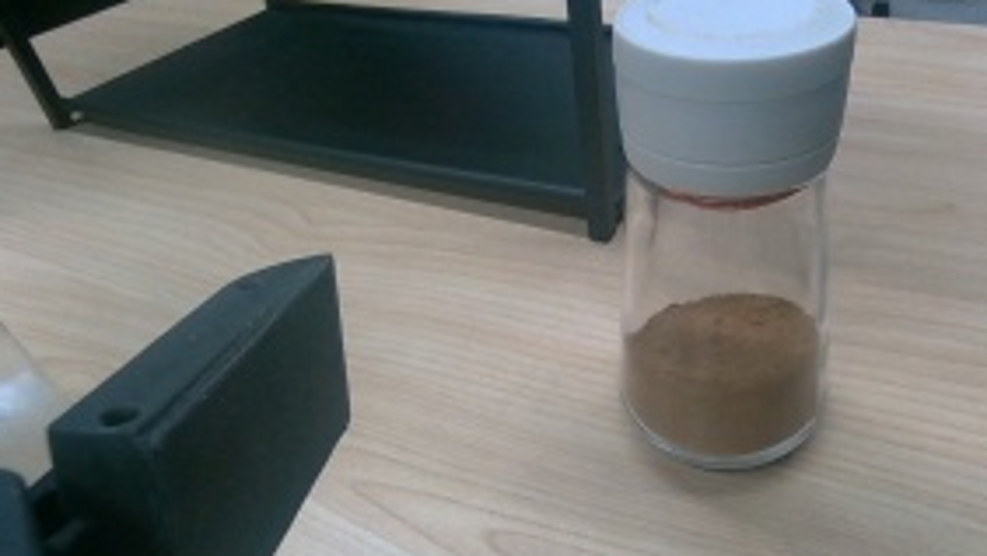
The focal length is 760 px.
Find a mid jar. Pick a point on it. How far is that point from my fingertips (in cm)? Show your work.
Where the fingertips would meet: pixel (665, 282), depth ≈ 11.2 cm
Mid jar: pixel (726, 253), depth ≈ 20.3 cm
Ahead = object depth - fingertip depth = 20.3 - 11.2 = 9.1 cm
Right of the fingertips ≈ 2.3 cm
Down from the fingertips ≈ -0.2 cm
Straight-line distance = √(ahead² + right² + down²) = √(9.1² + 2.3² + (-0.2)²) = 9.4 cm
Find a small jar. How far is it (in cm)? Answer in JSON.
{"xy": [733, 50], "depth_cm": 17.2}
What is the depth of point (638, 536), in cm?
23.5
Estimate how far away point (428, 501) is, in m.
0.25
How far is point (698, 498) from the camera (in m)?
0.25
